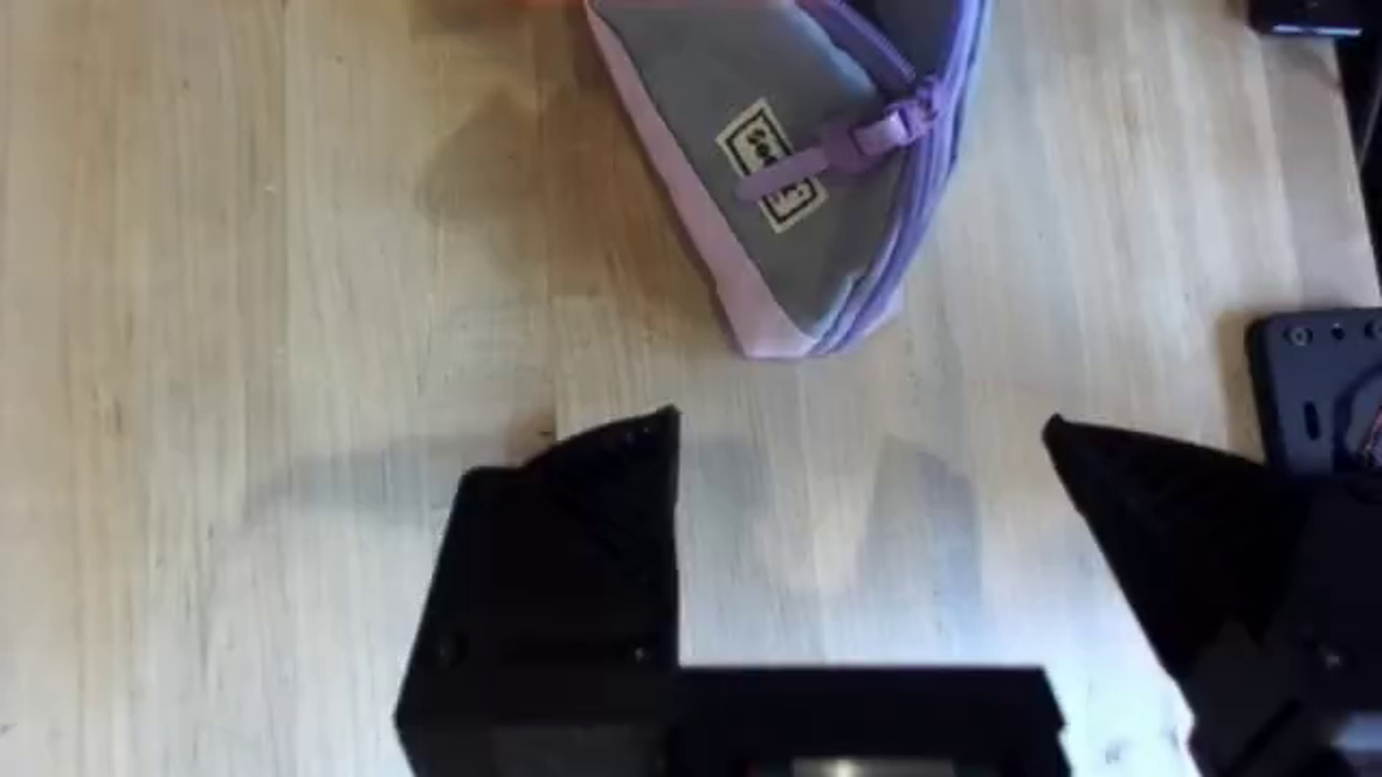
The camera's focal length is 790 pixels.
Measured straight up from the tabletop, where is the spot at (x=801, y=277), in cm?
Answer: Its height is 4.9 cm.
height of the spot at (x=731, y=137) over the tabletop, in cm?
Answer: It's 5.3 cm up.
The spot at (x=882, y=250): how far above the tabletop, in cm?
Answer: It's 6.9 cm up.
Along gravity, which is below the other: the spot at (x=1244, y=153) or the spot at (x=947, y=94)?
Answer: The spot at (x=1244, y=153) is lower.
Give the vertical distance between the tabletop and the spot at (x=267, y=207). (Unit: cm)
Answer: It's 0.0 cm up.
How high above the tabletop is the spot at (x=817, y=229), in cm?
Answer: It's 5.9 cm up.
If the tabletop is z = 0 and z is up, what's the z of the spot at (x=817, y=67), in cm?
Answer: Its height is 8.4 cm.
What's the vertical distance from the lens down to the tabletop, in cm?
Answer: The camera is at 29.2 cm.
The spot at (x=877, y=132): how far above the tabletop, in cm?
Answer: It's 9.0 cm up.
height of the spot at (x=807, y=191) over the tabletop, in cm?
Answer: It's 6.2 cm up.
